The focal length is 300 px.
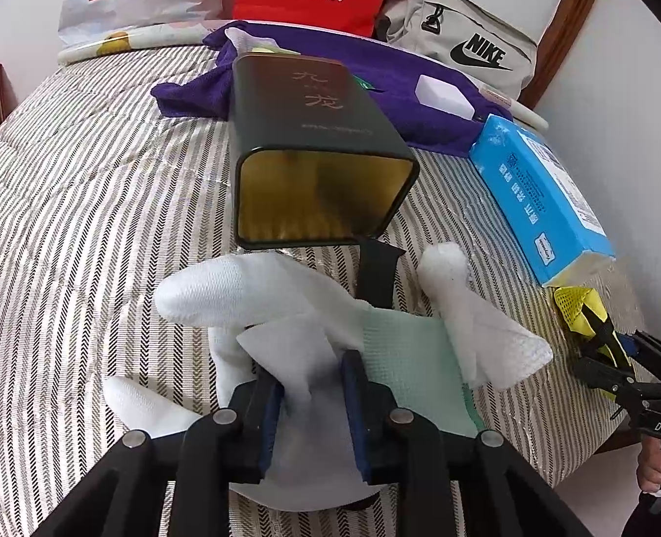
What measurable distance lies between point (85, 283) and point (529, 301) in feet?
0.92

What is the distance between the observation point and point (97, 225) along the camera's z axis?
0.426 feet

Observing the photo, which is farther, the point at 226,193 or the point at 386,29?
the point at 386,29

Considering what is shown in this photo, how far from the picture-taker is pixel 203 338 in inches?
4.69

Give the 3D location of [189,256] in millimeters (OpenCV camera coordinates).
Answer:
(-69, -6, 137)

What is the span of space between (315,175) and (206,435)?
0.10 meters

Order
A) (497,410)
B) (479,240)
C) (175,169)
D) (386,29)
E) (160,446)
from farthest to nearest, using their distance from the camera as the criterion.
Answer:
1. (386,29)
2. (479,240)
3. (175,169)
4. (497,410)
5. (160,446)

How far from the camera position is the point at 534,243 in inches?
7.91

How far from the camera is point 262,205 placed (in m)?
0.12

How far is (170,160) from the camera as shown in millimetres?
169

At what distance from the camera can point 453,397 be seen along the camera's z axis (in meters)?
0.12

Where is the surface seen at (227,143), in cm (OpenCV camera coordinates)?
(-7.0, -8.8, 19.0)

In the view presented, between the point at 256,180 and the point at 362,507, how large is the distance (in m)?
0.14

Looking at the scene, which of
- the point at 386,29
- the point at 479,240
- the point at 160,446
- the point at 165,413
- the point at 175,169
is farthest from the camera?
the point at 386,29

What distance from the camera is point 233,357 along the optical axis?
0.10 m

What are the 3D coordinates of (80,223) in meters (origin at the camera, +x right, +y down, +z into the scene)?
(-0.142, -0.028, 0.127)

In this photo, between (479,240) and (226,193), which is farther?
(479,240)

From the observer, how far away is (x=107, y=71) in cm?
22.5

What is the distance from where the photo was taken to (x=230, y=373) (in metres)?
0.10

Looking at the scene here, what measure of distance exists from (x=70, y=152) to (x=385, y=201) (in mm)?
229

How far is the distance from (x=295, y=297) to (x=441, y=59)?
1.651 feet

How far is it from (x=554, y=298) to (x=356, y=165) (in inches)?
8.25

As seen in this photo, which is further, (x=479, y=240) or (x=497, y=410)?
(x=479, y=240)
